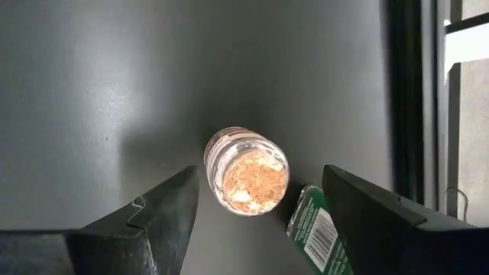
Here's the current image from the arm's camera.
Question: Where does the upright cork-topped jar located at (246, 171) sit laterally compared with the fingertips? I need it in meters.
Answer: 0.009 m to the left.

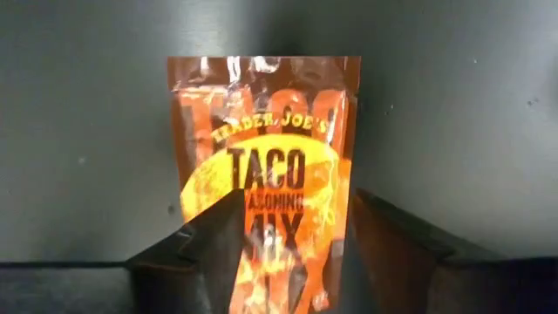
Question: Where does the orange taco-seasoning packet located at (265, 166) sit laterally compared with the fingertips? I need it in meters.
Answer: 0.015 m to the left.

